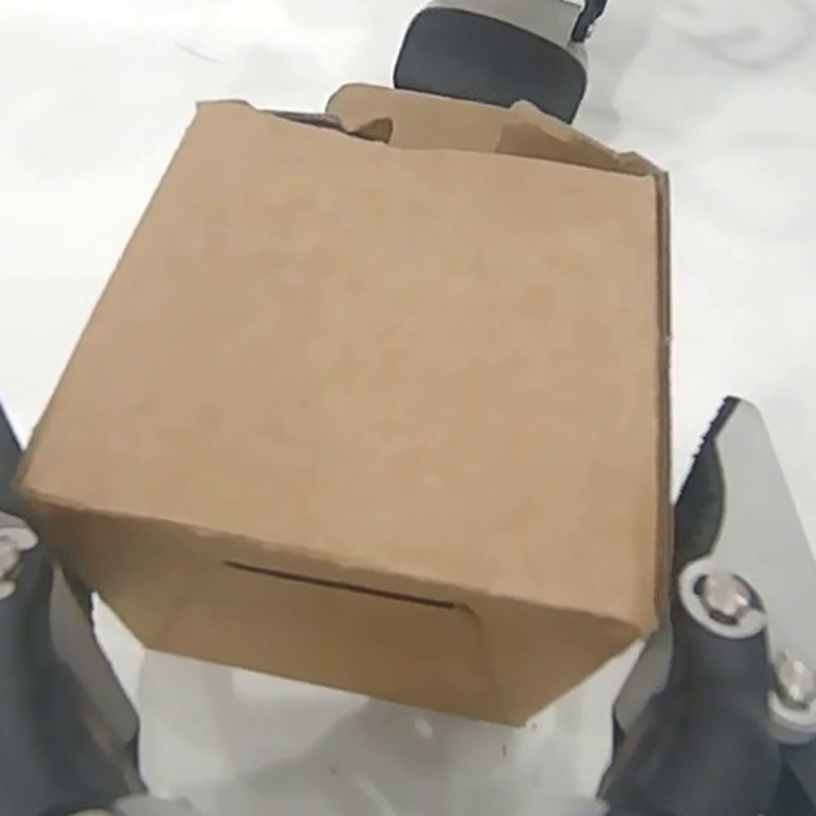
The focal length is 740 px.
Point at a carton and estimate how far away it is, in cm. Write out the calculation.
Pixel: (384, 390)
Edge pixels: (88, 323), (669, 451)
Size in pixels = sqrt((669 - 88)^2 + (451 - 323)^2) = 595 px
Actual size: about 8.2 cm
Depth = focal length * actual size / size in pixels = 740 * 8.2 / 595 = 10.2 cm
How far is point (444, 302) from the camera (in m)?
0.107
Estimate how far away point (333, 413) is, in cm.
9.7
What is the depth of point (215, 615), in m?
0.118
